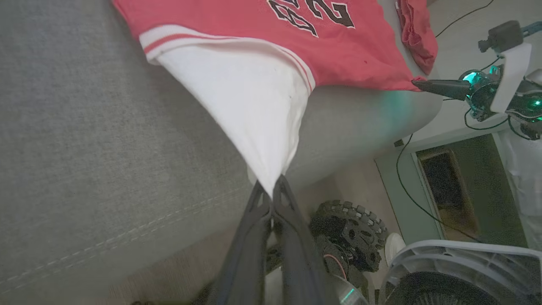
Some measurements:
Can you tell how far the surface at (62, 137) is from the camera? approx. 11.7 centimetres
What's the extra depth of the surface at (332, 30) beyond the surface at (206, 152)? approx. 8.8 centimetres
Tell me if the surface at (219, 112) is beyond 20 centimetres from the camera. nope
